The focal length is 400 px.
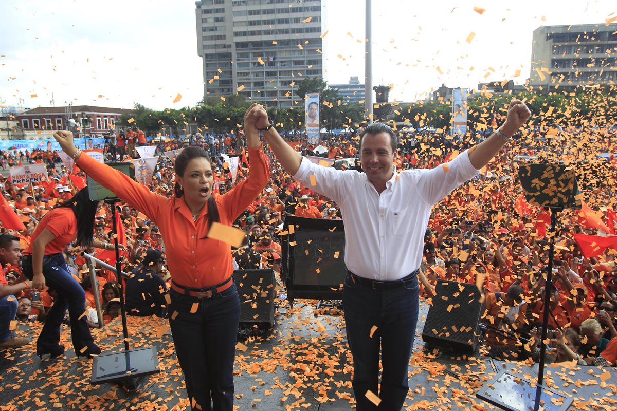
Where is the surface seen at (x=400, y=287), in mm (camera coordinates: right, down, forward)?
(522, 469, 2289)

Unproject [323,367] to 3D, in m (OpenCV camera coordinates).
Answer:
(0.15, 1.55, 3.85)

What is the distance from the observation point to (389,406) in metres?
2.42

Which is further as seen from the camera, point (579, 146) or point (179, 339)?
point (579, 146)

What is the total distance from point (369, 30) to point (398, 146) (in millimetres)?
9646

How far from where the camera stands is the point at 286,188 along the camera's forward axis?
14.5 metres

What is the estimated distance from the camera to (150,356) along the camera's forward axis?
360 cm

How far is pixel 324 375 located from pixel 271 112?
243 centimetres

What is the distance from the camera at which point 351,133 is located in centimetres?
2562

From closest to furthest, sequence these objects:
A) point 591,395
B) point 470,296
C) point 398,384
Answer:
point 398,384 < point 591,395 < point 470,296

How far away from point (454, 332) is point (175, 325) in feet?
9.04

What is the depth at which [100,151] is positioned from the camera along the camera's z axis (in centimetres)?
1288

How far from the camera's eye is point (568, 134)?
21.2m

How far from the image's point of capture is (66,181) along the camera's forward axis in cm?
1431

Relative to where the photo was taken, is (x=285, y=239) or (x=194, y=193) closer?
(x=194, y=193)

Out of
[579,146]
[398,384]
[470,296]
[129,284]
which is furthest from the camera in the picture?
[579,146]

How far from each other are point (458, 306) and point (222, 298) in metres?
2.78

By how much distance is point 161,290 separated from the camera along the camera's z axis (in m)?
5.18

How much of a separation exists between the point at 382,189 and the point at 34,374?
3.74 meters

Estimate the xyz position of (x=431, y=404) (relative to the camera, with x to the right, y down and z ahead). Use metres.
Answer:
(0.99, 1.61, 3.26)

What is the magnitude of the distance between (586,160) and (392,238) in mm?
16221

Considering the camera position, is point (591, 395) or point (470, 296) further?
point (470, 296)

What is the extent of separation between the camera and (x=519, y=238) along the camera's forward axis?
24.6 ft
